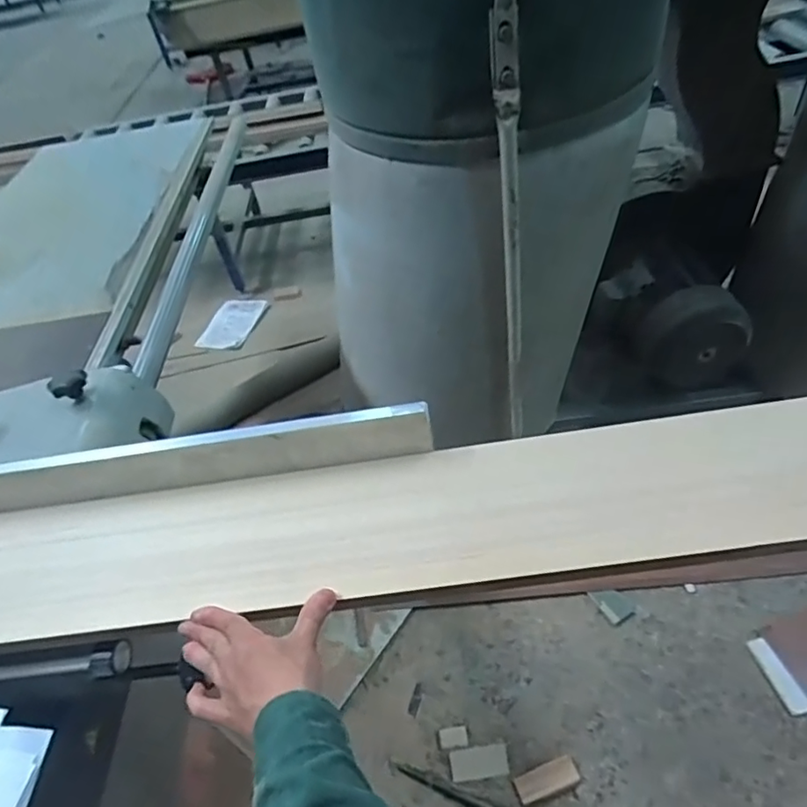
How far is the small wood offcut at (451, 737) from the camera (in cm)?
122.3
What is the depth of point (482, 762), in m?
1.17
